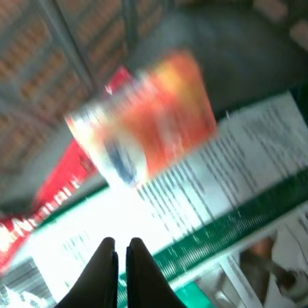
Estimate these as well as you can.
| end effector to the green-and-white package near [254, 163] axial | 3.3 inches |
| hand lateral shift for the green-and-white package near [254, 163] | 3.4 inches right |
| the red wrapper near [36, 210] offset from the fingertips along pointing direction | 2.9 inches |
| sideways alignment to the red wrapper near [36, 210] | 2.1 inches left |
